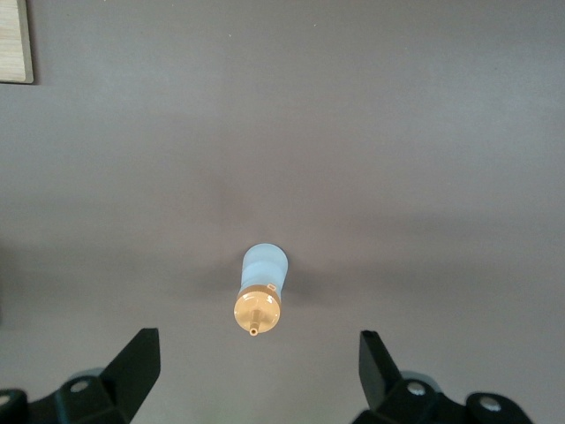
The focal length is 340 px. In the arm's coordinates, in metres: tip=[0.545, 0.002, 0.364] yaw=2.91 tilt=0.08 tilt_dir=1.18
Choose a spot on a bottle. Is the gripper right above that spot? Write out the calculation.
Bottle: at (264, 269)
Going straight down, the gripper lands at: (278, 206)
Offset right in the image ≈ -0.018 m
Offset up in the image ≈ -0.071 m
Image right, in the arm's axes = (cos(yaw), sin(yaw)) = (cos(2.91), sin(2.91)) = (-0.973, 0.230)
Image up, in the arm's axes = (-sin(yaw), cos(yaw)) = (-0.230, -0.973)
Move = offset right × image right + offset up × image up = -0.018 × (-0.973, 0.230) + (-0.071) × (-0.230, -0.973) = (0.034, 0.065) m
New position = tip + move = (0.545, 0.002) + (0.034, 0.065) = (0.579, 0.067) m
Length of the move = √(0.034² + 0.065²) = 0.073 m
Lined up (within 0.02 m)? 0.073 ≥ 0.02, so no
